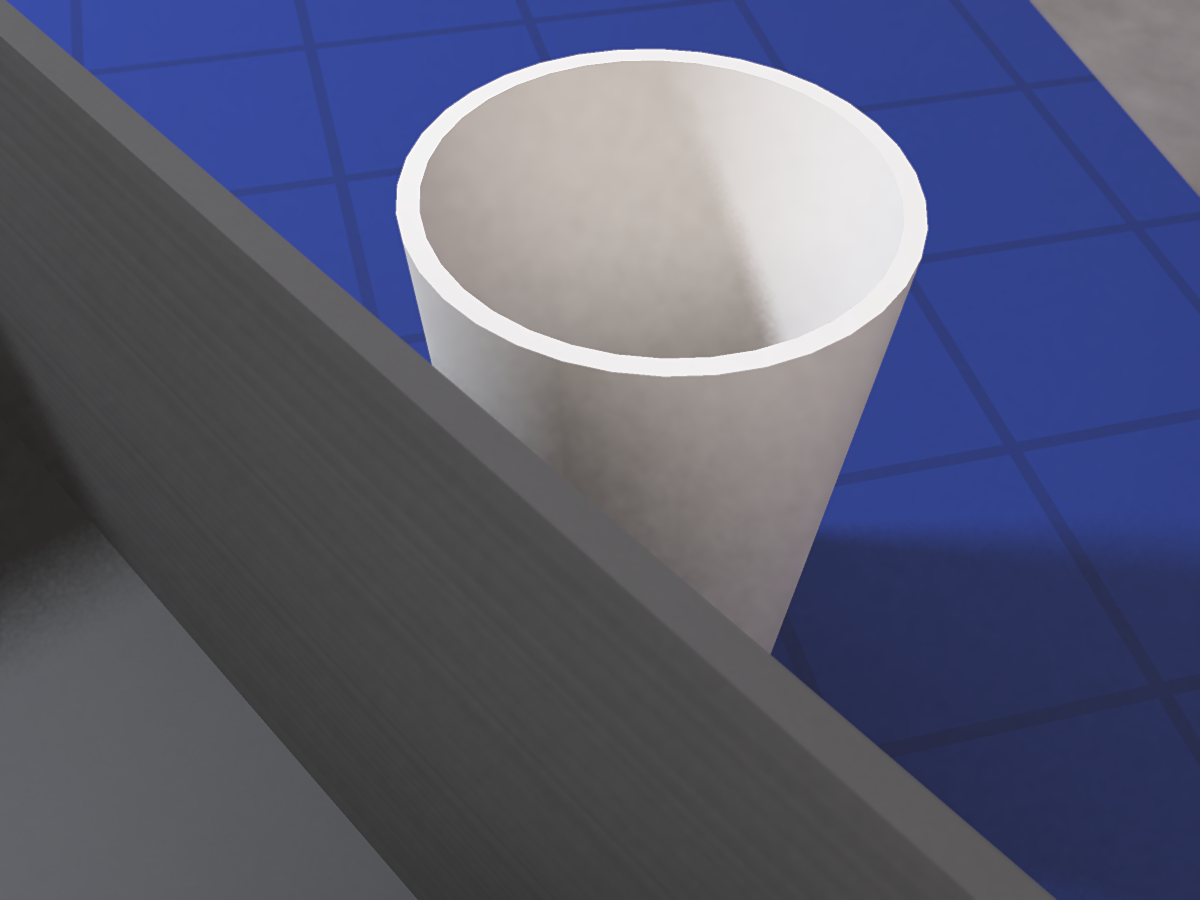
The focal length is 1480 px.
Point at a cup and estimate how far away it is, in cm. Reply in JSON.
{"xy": [669, 265], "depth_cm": 24.0}
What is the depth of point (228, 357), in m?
0.169
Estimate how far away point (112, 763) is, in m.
0.242
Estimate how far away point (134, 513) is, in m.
0.245
